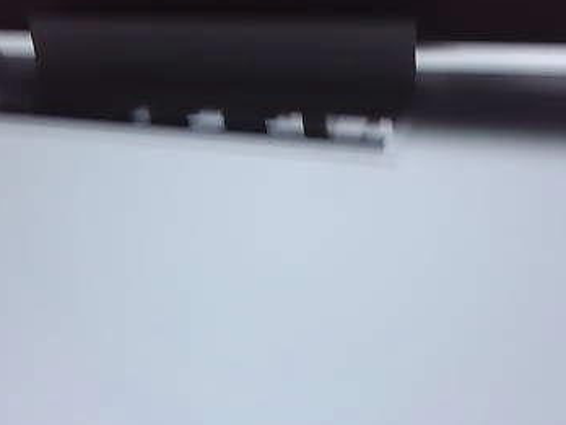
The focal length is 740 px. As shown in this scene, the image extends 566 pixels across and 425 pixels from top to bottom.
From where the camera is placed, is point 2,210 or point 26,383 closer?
point 26,383

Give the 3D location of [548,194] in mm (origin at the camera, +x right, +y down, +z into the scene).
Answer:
(153, -10, 425)

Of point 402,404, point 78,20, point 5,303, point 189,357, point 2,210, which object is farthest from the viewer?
point 78,20

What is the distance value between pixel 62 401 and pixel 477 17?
383mm

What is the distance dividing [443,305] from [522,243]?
6.5 centimetres

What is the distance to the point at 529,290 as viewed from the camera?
0.358 meters

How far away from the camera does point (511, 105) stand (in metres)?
0.528

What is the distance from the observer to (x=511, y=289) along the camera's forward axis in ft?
1.184

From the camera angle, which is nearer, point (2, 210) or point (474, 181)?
point (474, 181)

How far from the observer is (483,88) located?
1.830 feet

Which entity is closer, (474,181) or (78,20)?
(474,181)

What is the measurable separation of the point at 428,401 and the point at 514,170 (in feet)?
0.639

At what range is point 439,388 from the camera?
31.4 cm

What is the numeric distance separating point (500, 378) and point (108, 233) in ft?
0.823

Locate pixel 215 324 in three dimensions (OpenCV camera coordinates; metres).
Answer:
(-0.033, 0.056, 0.368)

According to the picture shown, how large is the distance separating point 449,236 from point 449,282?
4.0 centimetres

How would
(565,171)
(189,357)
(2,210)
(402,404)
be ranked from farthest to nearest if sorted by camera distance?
(2,210) → (565,171) → (189,357) → (402,404)

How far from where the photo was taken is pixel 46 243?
456mm

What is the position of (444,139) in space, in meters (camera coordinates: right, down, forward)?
(0.110, -0.050, 0.498)

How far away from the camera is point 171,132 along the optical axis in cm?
56.5

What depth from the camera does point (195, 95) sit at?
2.013 ft

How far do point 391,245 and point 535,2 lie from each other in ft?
0.743

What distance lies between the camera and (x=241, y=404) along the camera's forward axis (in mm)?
321
